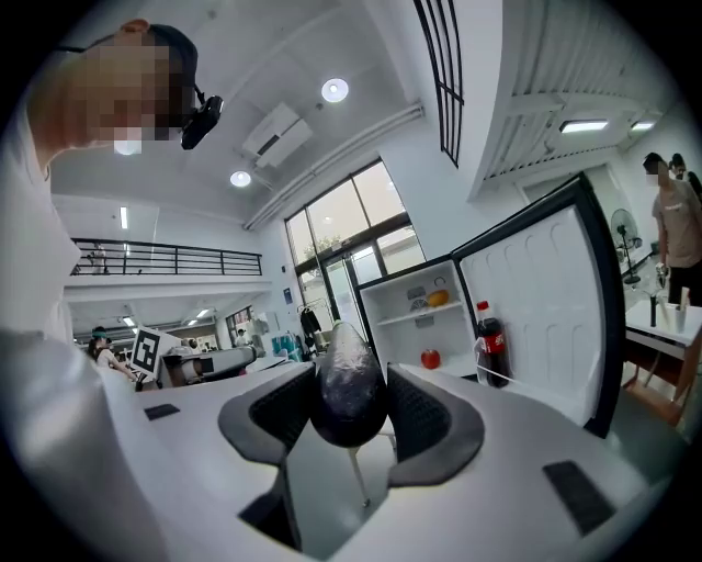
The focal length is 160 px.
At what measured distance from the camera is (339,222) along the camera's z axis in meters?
4.18

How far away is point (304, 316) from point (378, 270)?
2.27 metres

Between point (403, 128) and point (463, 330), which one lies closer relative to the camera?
point (463, 330)

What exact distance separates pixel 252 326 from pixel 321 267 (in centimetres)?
286.2

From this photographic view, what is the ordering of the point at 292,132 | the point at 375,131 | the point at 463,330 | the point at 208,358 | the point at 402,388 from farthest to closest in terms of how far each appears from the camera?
the point at 375,131 > the point at 292,132 > the point at 463,330 > the point at 208,358 > the point at 402,388

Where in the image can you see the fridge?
[410,319]

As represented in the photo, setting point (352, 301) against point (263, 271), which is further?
point (263, 271)

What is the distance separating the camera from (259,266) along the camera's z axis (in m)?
4.93

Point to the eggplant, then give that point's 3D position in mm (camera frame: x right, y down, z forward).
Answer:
[348, 380], at (-2, 60, 90)

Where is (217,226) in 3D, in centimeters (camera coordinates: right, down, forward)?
(-392.9, -156.7, 395.2)

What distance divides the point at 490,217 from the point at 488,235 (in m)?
3.20

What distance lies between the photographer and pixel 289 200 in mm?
4419

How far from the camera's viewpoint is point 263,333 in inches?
180.17

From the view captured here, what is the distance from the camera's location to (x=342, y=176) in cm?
401.6

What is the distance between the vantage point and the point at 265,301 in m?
4.99

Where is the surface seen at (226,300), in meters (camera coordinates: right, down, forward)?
(-4.004, 0.644, 4.541)

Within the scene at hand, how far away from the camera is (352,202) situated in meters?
4.00

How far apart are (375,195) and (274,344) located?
434.4cm

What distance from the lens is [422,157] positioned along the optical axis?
294.1 cm
